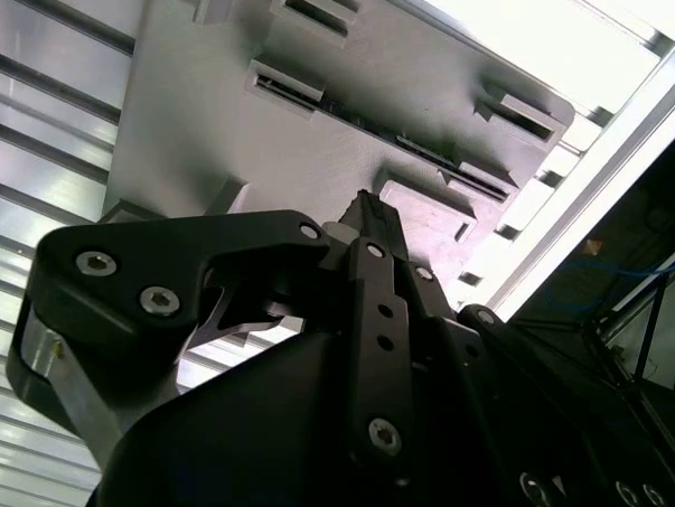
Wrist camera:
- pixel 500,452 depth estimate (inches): 2.8
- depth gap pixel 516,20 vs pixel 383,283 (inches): 3.8
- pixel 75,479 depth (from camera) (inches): 17.4
